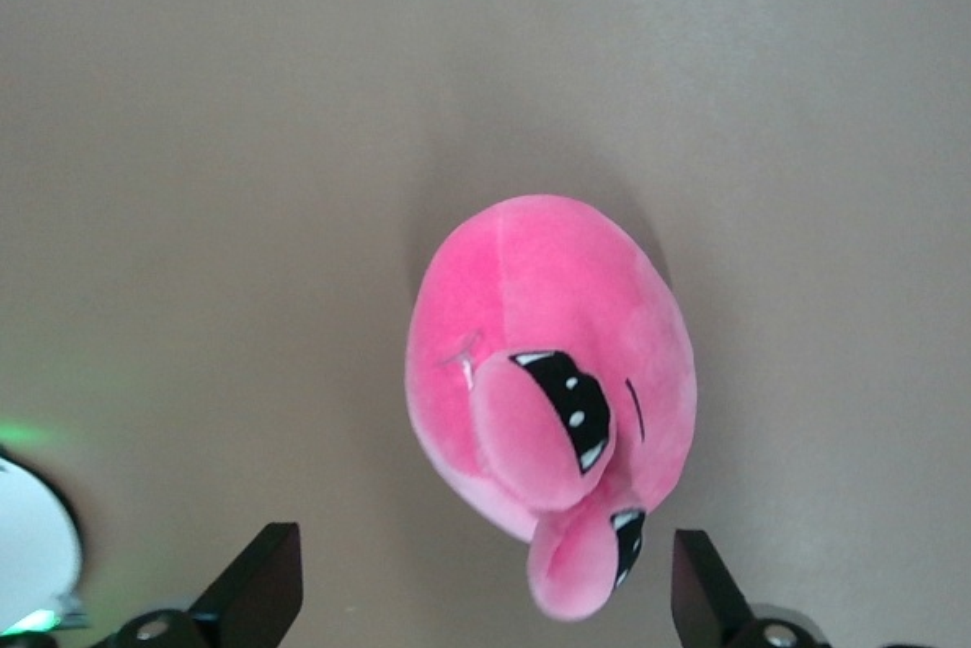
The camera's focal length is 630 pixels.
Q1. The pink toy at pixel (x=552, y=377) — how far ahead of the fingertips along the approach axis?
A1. 7.4 centimetres.

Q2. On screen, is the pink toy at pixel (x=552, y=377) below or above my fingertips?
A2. The pink toy at pixel (x=552, y=377) appears above the fingertips in the image.

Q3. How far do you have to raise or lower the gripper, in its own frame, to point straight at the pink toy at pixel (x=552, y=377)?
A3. Go 3.8 centimetres up.

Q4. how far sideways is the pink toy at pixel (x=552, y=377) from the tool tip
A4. Around 2.0 centimetres to the right.

